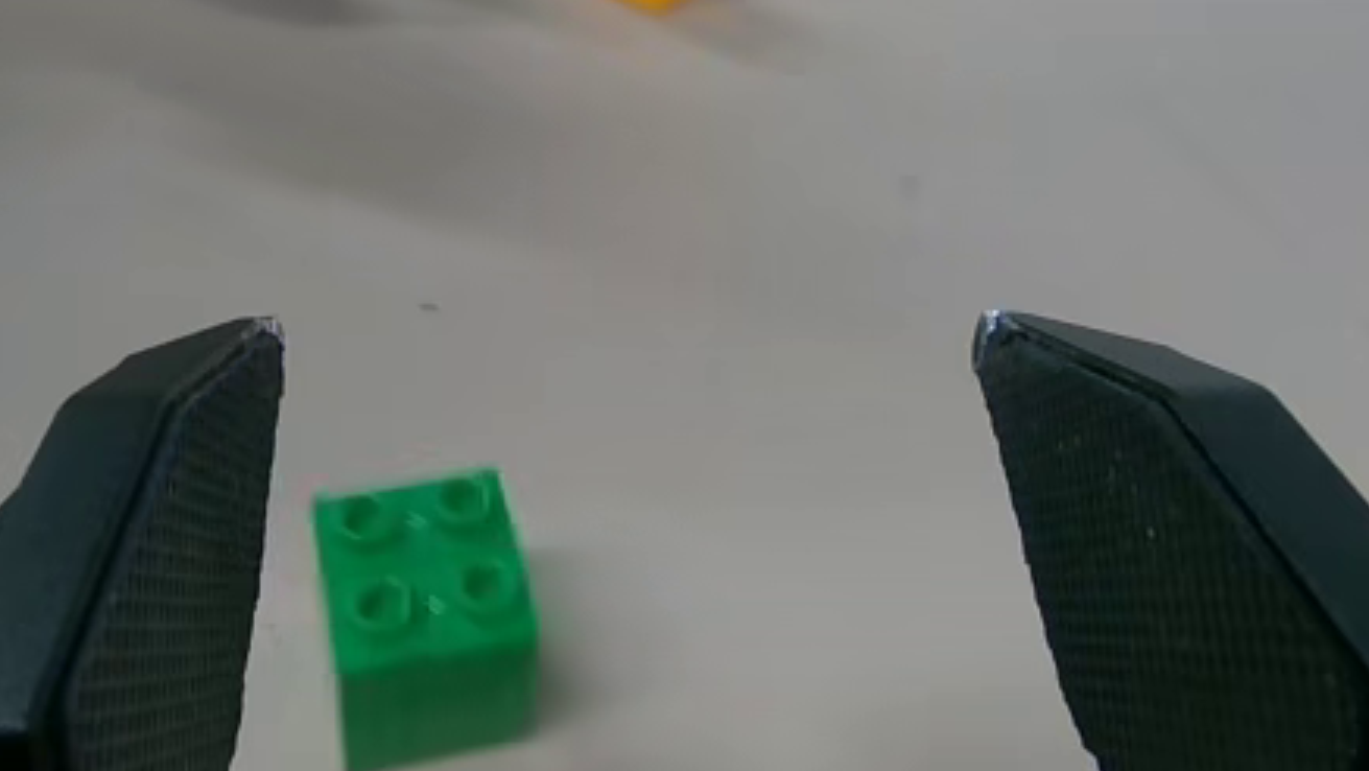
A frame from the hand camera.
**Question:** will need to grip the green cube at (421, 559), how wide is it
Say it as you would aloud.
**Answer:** three centimetres

